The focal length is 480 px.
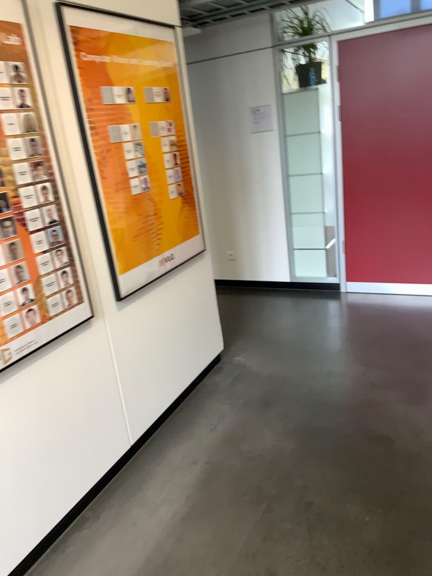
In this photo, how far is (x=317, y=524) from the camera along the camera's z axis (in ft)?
6.45

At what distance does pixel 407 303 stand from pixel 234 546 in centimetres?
275

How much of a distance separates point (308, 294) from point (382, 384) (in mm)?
1643

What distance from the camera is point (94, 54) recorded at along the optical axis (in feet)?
7.00

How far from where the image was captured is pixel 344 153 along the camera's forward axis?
13.3 ft

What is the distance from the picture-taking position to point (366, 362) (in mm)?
3164

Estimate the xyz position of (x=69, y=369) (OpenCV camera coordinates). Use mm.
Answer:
(-630, 379, 2086)

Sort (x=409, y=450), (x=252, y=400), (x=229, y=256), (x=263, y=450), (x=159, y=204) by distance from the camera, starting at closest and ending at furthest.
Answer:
1. (x=409, y=450)
2. (x=263, y=450)
3. (x=159, y=204)
4. (x=252, y=400)
5. (x=229, y=256)

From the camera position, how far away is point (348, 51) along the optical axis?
3.79 m

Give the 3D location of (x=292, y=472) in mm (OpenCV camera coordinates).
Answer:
(367, 903, 2275)

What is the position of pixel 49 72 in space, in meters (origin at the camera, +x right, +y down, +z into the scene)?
(-0.66, -0.84, 1.93)

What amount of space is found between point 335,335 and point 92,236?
2127 mm

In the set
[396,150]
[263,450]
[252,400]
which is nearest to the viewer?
[263,450]

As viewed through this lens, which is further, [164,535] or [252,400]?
[252,400]

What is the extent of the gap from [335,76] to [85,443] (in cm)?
333

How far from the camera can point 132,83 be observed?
2.38m

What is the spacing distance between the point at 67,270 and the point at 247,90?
9.53 ft

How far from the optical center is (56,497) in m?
2.04

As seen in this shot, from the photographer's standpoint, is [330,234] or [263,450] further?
[330,234]

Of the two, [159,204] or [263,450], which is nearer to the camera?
[263,450]

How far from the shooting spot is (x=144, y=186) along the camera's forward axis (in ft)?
8.20

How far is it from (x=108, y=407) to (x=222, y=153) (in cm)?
293

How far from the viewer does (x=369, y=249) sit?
4242 millimetres
